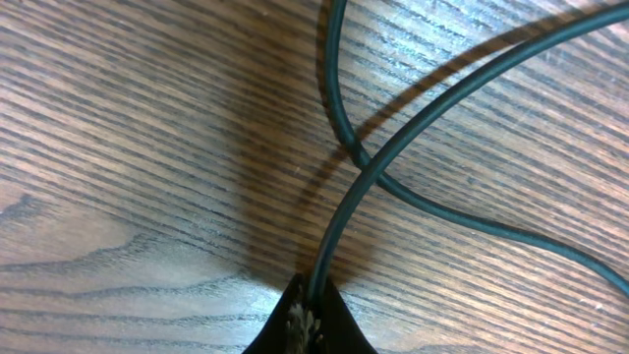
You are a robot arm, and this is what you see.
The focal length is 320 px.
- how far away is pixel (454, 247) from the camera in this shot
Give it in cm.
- 9.2 cm
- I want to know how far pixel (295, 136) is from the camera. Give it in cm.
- 8.1 cm
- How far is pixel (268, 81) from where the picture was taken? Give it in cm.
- 7.7 cm
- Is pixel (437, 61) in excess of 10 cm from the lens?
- no
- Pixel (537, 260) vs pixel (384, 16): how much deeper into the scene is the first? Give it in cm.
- 2.1 cm
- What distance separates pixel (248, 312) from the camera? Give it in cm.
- 9.7 cm
